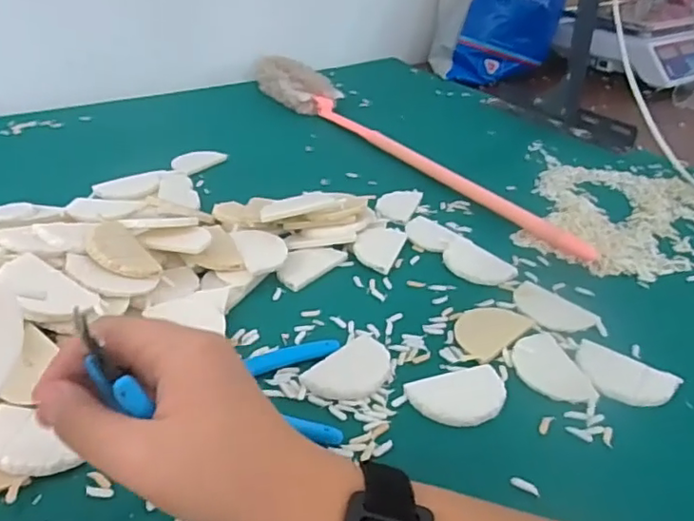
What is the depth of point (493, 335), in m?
0.46
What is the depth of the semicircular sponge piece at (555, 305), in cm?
48.7
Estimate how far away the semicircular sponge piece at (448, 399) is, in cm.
40.2
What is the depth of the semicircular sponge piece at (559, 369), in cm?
42.5
